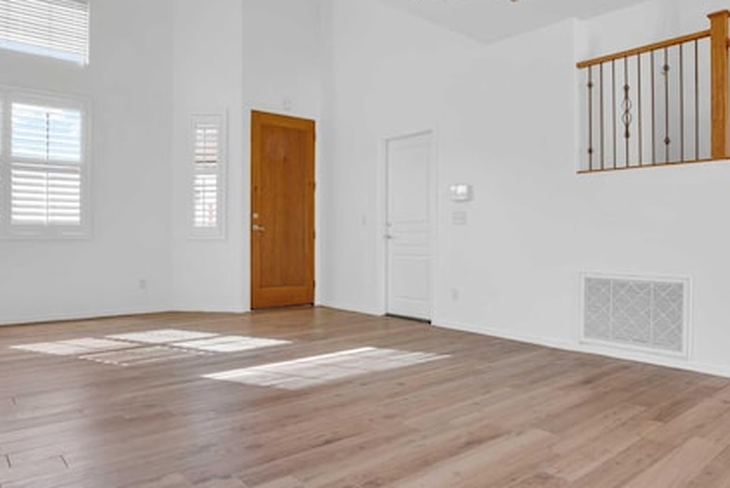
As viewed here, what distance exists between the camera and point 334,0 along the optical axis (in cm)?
741

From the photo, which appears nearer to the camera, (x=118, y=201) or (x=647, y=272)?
(x=647, y=272)

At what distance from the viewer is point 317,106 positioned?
7558mm

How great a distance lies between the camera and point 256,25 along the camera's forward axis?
698 cm

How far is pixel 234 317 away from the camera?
6485mm

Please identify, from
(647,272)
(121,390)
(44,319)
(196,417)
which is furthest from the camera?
(44,319)

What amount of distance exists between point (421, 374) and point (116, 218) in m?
4.52

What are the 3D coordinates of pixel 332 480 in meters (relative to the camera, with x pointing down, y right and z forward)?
(0.92, -0.12, 2.16)

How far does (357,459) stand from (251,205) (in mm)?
5012

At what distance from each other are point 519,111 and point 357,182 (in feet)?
8.28

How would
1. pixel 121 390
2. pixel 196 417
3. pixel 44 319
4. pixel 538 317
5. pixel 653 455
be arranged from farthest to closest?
pixel 44 319 > pixel 538 317 > pixel 121 390 > pixel 196 417 > pixel 653 455

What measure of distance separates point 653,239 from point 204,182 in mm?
5179

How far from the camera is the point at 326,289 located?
7.47m

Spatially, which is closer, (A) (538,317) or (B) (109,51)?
(A) (538,317)

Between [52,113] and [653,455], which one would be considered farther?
[52,113]

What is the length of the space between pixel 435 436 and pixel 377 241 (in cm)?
415

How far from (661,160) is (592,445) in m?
4.18

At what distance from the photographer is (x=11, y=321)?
5.96 meters

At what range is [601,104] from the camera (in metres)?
4.59

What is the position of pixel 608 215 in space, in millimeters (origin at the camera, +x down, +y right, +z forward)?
(-234, 1987, 4346)

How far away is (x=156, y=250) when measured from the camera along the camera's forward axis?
6913 mm

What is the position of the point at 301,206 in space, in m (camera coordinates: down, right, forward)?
(-0.51, -0.84, 7.43)

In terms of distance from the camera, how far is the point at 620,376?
3702mm
